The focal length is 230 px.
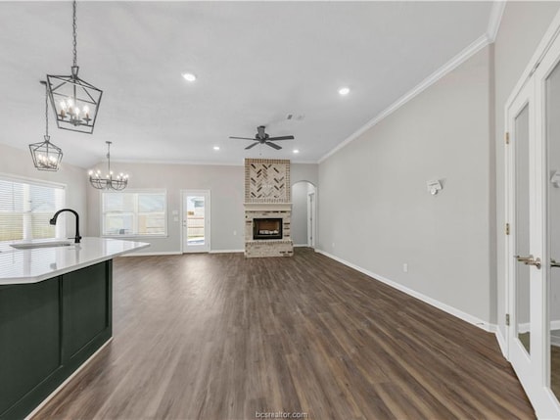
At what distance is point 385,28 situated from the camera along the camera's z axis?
2278 mm

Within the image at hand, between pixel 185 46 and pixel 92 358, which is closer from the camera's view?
pixel 92 358

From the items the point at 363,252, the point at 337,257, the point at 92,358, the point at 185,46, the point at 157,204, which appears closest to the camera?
the point at 92,358

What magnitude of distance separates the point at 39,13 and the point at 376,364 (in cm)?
418

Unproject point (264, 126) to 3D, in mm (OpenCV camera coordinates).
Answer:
(-309, -1702, 4817)

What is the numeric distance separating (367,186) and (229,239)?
504cm

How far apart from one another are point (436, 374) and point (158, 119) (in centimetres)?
533

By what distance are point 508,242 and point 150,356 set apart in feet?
10.9

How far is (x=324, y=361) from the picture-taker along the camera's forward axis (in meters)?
2.01

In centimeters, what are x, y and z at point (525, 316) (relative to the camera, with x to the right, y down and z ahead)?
(182, 79, 172)

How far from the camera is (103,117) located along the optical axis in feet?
14.3

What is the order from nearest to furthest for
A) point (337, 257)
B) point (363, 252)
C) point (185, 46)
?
point (185, 46)
point (363, 252)
point (337, 257)

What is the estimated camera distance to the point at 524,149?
5.73 ft

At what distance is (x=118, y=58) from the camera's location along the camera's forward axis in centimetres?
266

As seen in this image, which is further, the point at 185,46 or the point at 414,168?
the point at 414,168

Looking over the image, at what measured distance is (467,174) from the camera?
8.77 feet

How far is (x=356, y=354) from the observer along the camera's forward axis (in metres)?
2.10

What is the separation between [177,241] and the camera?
782 centimetres

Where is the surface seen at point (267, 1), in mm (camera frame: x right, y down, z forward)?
(-102, -1743, 1967)

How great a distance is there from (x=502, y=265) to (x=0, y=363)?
3828 millimetres

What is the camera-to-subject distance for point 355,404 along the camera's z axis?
5.09 ft

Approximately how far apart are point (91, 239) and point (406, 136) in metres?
4.57

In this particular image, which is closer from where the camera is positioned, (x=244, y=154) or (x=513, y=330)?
(x=513, y=330)
